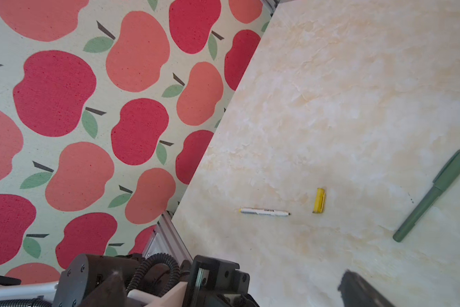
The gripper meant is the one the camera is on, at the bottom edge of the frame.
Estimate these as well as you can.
(1) The yellow cap, left of the hand or right of it? Tell me briefly.
Solution: Right, no doubt.
(2) Which direction and how far sideways to align the fingertips with the yellow-tipped pen? Tell me briefly.
Solution: Just about 6.6 cm to the right.
(3) How much farther forward along the approach axis is the yellow cap than the fingertips? Tell me briefly.
Solution: Roughly 26.3 cm.
(4) The yellow-tipped pen — how far ahead of the fingertips along the approach axis? Tell me briefly.
Solution: Something like 31.5 cm.
